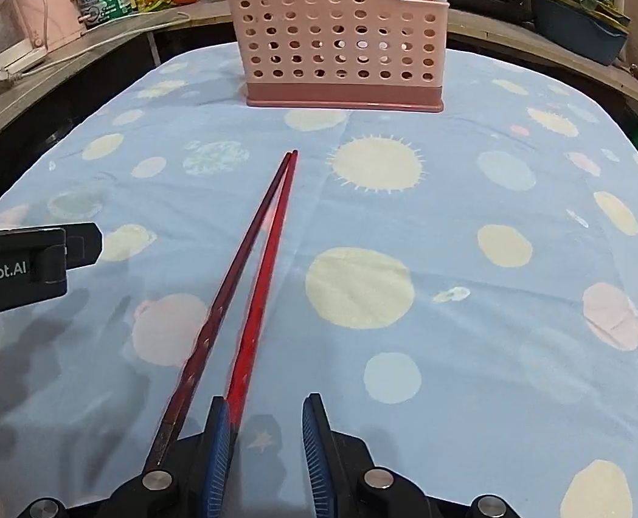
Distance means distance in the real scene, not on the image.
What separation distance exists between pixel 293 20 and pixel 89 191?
0.220 meters

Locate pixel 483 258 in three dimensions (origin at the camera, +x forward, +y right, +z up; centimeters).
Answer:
(19.6, 9.2, 0.3)

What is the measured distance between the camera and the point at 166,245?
0.695 ft

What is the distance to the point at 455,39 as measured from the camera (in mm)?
550

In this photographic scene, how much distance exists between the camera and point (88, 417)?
0.138 m

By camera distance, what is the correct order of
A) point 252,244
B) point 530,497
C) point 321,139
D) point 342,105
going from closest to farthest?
1. point 530,497
2. point 252,244
3. point 321,139
4. point 342,105

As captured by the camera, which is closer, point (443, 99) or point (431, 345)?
point (431, 345)

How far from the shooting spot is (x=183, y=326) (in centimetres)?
17.2

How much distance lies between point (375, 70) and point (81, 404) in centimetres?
32.4

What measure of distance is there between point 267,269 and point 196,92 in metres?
0.294

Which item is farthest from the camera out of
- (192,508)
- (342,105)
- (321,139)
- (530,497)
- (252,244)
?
(342,105)

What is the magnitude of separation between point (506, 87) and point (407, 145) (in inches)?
9.41

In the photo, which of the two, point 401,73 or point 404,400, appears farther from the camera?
point 401,73

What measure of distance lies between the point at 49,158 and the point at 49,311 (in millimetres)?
238

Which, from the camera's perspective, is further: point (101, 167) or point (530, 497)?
point (101, 167)

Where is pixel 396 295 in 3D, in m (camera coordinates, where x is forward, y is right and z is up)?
(0.181, 0.038, -0.017)

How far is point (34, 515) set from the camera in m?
0.046

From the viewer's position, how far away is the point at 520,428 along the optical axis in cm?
13.2

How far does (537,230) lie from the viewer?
0.211m

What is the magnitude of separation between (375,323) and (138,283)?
12.9cm

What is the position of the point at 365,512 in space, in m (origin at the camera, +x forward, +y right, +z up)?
(0.066, 0.012, -0.053)

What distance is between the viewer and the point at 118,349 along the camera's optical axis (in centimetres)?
16.4

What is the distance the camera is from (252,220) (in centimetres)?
22.2
